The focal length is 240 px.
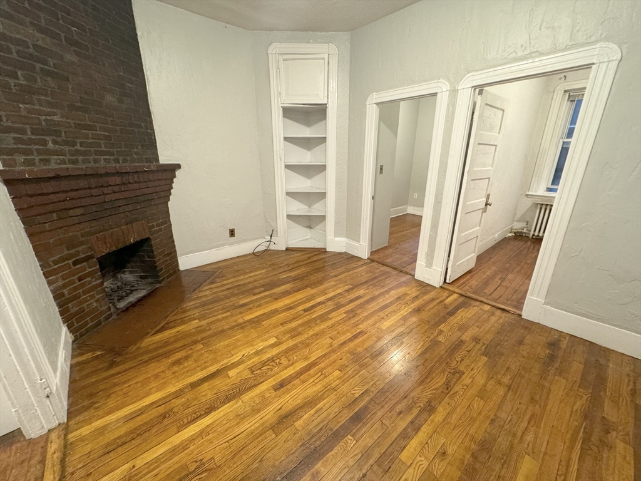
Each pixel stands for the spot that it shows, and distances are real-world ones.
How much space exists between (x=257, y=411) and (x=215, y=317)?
1.04 metres

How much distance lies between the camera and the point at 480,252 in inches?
145

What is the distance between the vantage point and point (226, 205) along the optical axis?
129 inches

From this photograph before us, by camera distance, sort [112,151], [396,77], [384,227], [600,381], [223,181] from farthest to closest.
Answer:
[384,227] > [223,181] > [396,77] > [112,151] > [600,381]

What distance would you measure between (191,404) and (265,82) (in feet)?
11.2

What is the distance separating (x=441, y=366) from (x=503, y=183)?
3189mm

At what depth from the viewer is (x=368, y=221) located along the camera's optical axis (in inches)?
132

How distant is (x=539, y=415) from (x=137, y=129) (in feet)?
12.5

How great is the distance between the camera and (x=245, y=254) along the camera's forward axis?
360 cm

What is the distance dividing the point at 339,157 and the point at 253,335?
2.52m

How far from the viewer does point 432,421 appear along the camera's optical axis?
1.34 meters

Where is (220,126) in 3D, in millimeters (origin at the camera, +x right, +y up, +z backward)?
(-1228, 1405, -3012)

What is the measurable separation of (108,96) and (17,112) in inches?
28.1

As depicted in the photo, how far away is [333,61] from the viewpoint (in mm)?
3027

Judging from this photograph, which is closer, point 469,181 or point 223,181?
point 469,181

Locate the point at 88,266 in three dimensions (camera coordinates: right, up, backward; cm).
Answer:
(-185, -21, -196)

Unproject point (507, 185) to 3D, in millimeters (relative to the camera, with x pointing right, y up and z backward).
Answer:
(2871, 842, -3764)

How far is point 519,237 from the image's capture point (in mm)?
4422

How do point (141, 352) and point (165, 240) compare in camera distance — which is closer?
point (141, 352)

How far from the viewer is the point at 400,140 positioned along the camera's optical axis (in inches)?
215

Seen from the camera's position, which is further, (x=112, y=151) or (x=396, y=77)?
(x=396, y=77)

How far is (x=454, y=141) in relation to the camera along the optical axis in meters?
2.34

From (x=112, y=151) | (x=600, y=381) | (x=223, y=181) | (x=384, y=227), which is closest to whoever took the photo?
(x=600, y=381)
